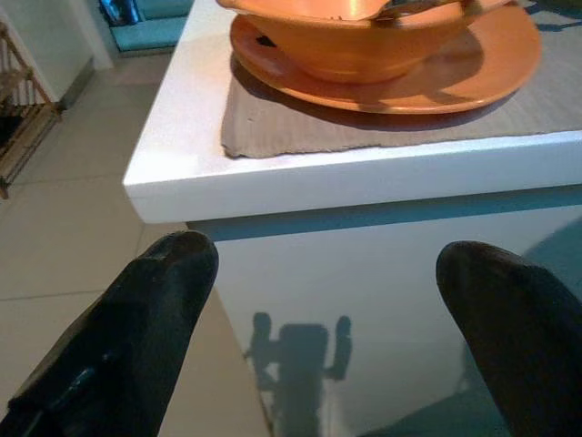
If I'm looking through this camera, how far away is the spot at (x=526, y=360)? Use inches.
~3in
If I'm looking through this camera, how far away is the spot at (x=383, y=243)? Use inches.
~11in
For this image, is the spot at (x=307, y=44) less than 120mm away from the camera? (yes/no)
no
